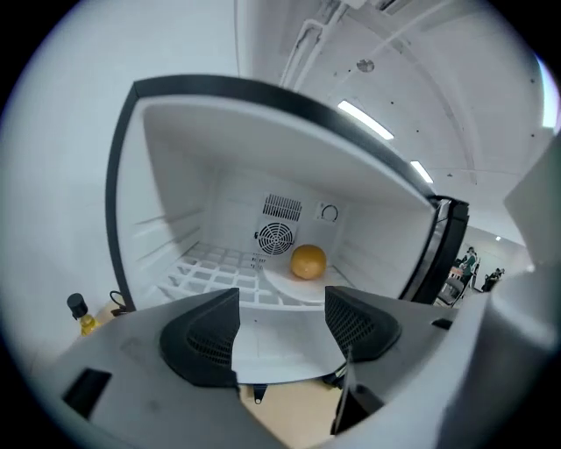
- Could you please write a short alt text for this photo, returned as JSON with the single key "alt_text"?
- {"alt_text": "Wide-angle view past a gripper's two dark fingers into an open white compartment with a round orange object on a white plate"}
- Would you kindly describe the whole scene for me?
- A gripper is facing an open white compartment that has a rack, a round vent and a dark rim, with a round orange item resting on a white plate inside. A white wall is on the left, with a small yellow bottle with a black top near the compartment. On the right, the room stretches back under a white ceiling with bright lights.
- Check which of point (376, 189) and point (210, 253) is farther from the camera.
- Point (210, 253)
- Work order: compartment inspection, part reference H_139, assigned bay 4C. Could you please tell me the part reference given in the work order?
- H_139
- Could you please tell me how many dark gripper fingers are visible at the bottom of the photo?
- Two gripper fingers
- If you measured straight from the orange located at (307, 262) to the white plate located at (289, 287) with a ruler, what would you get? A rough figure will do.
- About 5 centimetres
